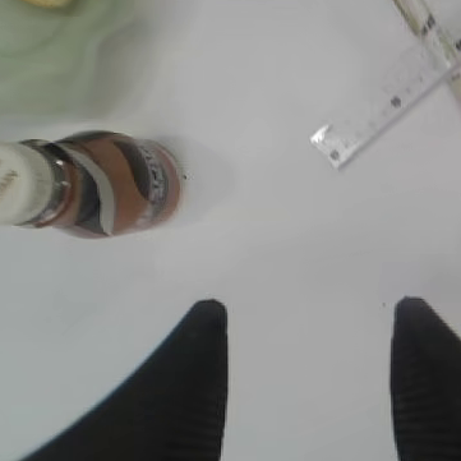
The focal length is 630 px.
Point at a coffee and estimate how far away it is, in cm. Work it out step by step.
Location: (82, 181)
Opposite edges: (72, 136), (72, 233)
Size in the image = 233 - 136 = 97 px
Actual size ≈ 4.5 cm
Depth = focal length · actual size / size in the image = 630 · 4.5 / 97 = 29.2 cm
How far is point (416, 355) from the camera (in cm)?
9.7
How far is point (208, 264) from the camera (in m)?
0.399
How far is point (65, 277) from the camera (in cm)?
40.8
